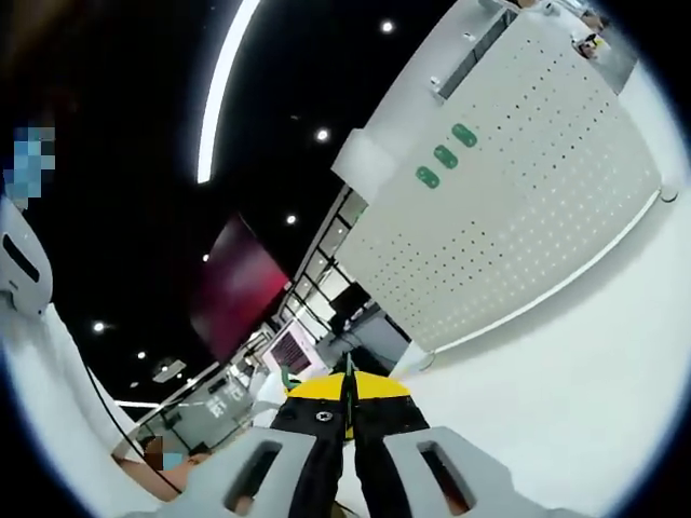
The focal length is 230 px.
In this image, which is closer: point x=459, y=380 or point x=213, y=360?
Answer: point x=459, y=380
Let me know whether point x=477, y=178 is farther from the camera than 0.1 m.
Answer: Yes
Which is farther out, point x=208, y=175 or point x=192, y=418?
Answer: point x=192, y=418
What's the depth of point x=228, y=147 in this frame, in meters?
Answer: 2.1
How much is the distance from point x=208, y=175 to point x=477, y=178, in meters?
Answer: 2.0
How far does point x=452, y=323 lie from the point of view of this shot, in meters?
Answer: 0.5
